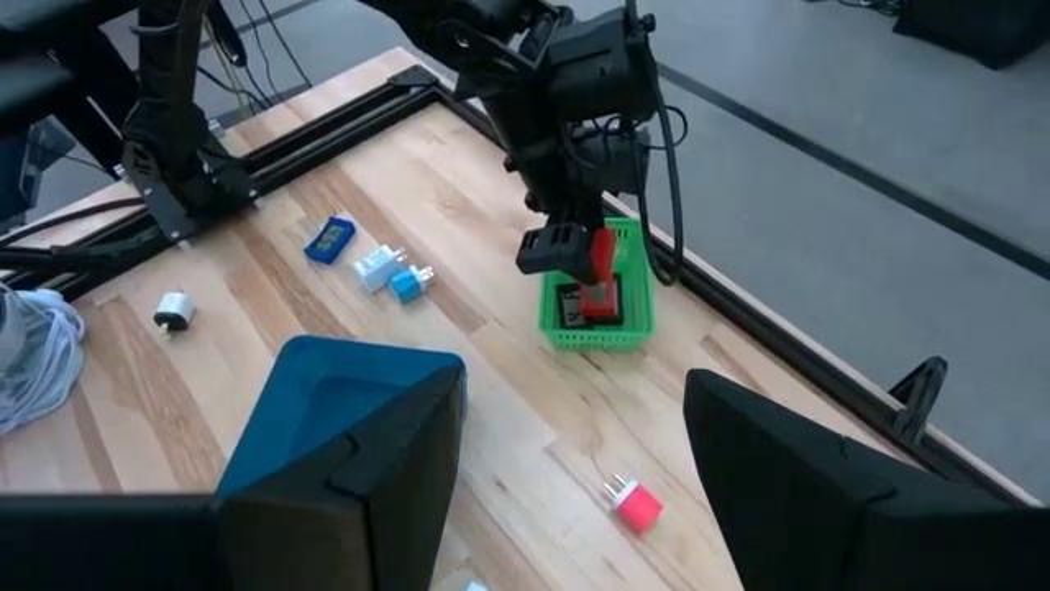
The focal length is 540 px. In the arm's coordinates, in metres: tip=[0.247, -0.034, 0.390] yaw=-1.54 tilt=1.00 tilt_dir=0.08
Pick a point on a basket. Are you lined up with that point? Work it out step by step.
Basket: at (620, 337)
Where the gripper would land if lowered straight down: below the picture
Offset right in the picture: about 0.059 m
Offset up in the picture: about 0.233 m
Picture right, in the arm's axes = (cos(yaw), sin(yaw)) = (cos(-1.54), sin(-1.54)) = (0.031, -1.000)
Picture up, in the arm's axes = (-sin(yaw), cos(yaw)) = (1.000, 0.031)
Move = offset right * picture right + offset up * picture up = 0.059 * (0.031, -1.000) + 0.233 * (1.000, 0.031) = (0.235, -0.052) m
New position = tip + move = (0.247, -0.034) + (0.235, -0.052) = (0.482, -0.086) m
Length of the move = sqrt(0.235^2 + (-0.052)^2) = 0.241 m
Lined up (within 0.02 m)? 0.241 >= 0.02, so no
